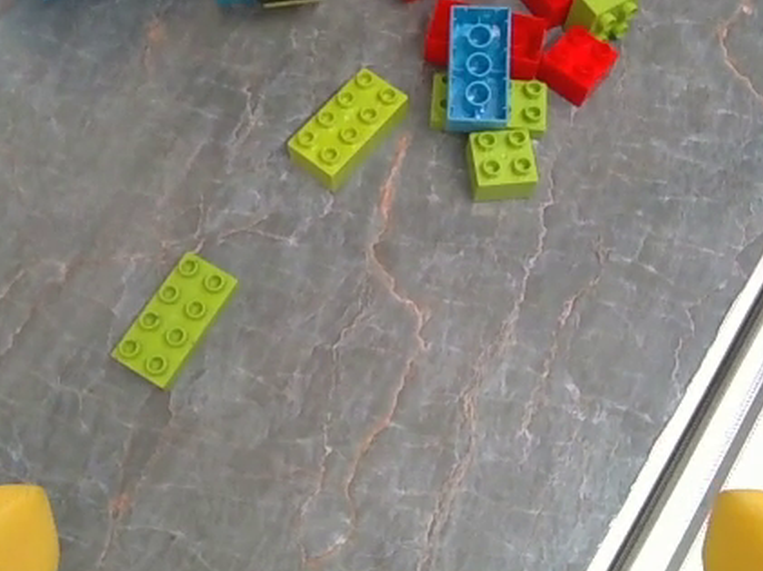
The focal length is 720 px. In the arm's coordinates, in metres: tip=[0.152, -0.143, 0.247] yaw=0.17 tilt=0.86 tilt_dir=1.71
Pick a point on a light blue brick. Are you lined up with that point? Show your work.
Light blue brick: at (479, 28)
Going straight down, the gripper lands at: (366, 548)
Error right in the picture ≈ 0.059 m
Error up in the picture ≈ 0.254 m
Picture right, in the arm's axes = (cos(yaw), sin(yaw)) = (cos(0.17), sin(0.17)) = (0.986, 0.169)
Picture up, in the arm's axes = (-sin(yaw), cos(yaw)) = (-0.169, 0.986)
Move = error right * picture right + error up * picture up = 0.059 * (0.986, 0.169) + 0.254 * (-0.169, 0.986) = (0.015, 0.260) m
Target = tip + move = (0.152, -0.143) + (0.015, 0.260) = (0.167, 0.117) m
Length of the move = sqrt(0.015^2 + 0.260^2) = 0.260 m
Lined up (within 0.02 m)? 0.260 >= 0.02, so no
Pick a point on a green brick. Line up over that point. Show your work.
Green brick: at (182, 312)
Going straight down, the gripper lands at: (366, 548)
Error right in the picture ≈ -0.091 m
Error up in the picture ≈ 0.107 m
Picture right, in the arm's axes = (cos(yaw), sin(yaw)) = (cos(0.17), sin(0.17)) = (0.986, 0.169)
Picture up, in the arm's axes = (-sin(yaw), cos(yaw)) = (-0.169, 0.986)
Move = error right * picture right + error up * picture up = -0.091 * (0.986, 0.169) + 0.107 * (-0.169, 0.986) = (-0.108, 0.090) m
Target = tip + move = (0.152, -0.143) + (-0.108, 0.090) = (0.044, -0.053) m
Length of the move = sqrt((-0.108)^2 + 0.090^2) = 0.141 m
Lined up before moving (within 0.02 m)? 0.141 >= 0.02, so no
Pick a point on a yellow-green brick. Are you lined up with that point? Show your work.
Yellow-green brick: at (604, 8)
Going straight down, the gripper lands at: (366, 548)
Error right in the picture ≈ 0.132 m
Error up in the picture ≈ 0.276 m
Picture right, in the arm's axes = (cos(yaw), sin(yaw)) = (cos(0.17), sin(0.17)) = (0.986, 0.169)
Picture up, in the arm's axes = (-sin(yaw), cos(yaw)) = (-0.169, 0.986)
Move = error right * picture right + error up * picture up = 0.132 * (0.986, 0.169) + 0.276 * (-0.169, 0.986) = (0.084, 0.294) m
Target = tip + move = (0.152, -0.143) + (0.084, 0.294) = (0.236, 0.151) m
Length of the move = sqrt(0.084^2 + 0.294^2) = 0.306 m
Lined up (within 0.02 m)? 0.306 >= 0.02, so no
